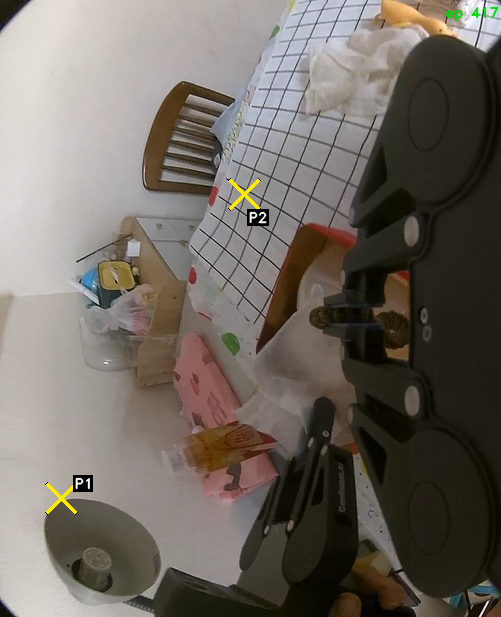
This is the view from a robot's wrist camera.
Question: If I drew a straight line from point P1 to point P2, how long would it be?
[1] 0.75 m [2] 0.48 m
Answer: 1

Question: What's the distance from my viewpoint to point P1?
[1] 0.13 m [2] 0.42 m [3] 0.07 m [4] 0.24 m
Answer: 2

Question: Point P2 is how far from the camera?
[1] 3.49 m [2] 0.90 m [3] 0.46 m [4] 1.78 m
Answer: 3

